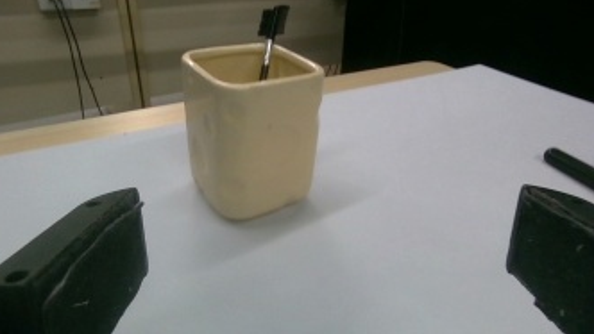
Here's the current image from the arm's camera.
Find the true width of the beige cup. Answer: A gripper closing on the beige cup needs an opening of about 9.3 centimeters.
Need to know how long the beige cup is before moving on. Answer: Tip to tip, the beige cup measures about 13.1 centimeters.
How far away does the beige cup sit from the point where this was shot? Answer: From the viewpoint of this photo, the beige cup is 24.2 centimeters away.
